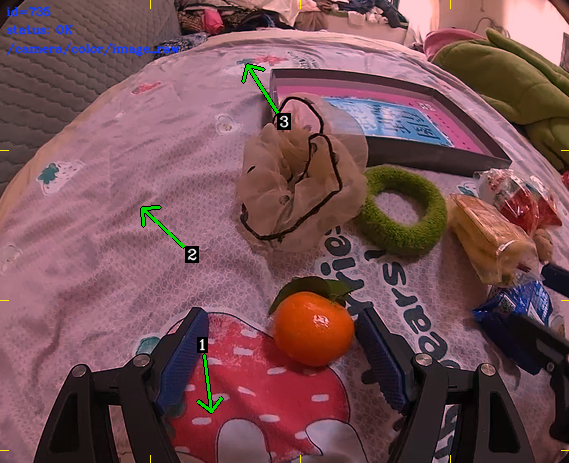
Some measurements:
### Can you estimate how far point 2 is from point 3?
42.3 cm

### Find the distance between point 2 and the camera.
16.4 cm

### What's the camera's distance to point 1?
8.3 cm

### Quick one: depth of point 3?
42.0 cm

